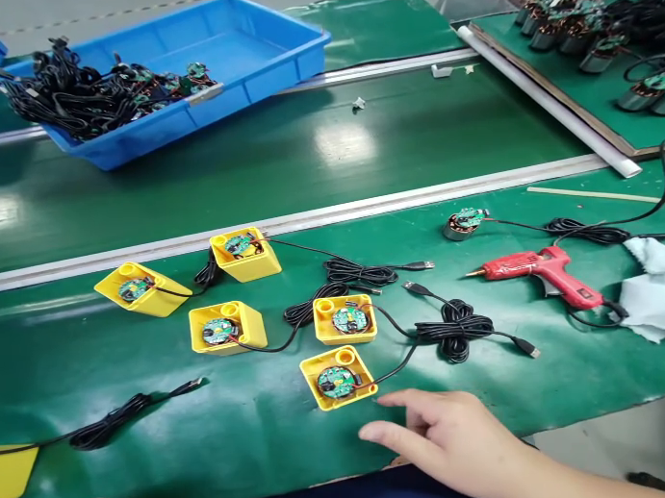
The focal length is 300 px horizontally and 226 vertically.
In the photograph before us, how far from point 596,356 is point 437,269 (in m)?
0.218

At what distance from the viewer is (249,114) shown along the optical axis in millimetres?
660

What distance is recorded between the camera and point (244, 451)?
290mm

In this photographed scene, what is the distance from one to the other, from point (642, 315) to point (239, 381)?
0.470m

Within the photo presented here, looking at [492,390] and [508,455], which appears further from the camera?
[492,390]

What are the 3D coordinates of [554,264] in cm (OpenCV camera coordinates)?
(27.4, 2.8, 37.2)

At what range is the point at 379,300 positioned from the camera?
0.387 m

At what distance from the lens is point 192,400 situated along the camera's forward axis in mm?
328

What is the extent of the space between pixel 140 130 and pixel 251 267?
414 mm

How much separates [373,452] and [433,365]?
0.136 meters

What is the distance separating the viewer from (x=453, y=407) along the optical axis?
222 millimetres

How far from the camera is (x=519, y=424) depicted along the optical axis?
29.0cm

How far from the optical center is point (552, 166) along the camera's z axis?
50.7 centimetres

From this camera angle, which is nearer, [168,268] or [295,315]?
[295,315]

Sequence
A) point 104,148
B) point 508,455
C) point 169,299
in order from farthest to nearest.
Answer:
1. point 104,148
2. point 169,299
3. point 508,455

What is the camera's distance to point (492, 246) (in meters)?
0.424

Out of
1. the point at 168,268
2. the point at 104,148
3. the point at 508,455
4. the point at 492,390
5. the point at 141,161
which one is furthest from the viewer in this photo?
the point at 141,161

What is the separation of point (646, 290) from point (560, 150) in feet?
1.265

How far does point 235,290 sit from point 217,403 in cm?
18.3

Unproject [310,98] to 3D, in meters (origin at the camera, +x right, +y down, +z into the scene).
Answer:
(-0.045, -0.397, 0.674)

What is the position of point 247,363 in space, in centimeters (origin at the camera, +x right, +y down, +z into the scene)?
(-10.4, 18.7, 35.3)

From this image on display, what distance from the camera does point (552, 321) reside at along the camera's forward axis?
13.92 inches

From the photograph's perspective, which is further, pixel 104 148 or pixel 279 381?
pixel 104 148
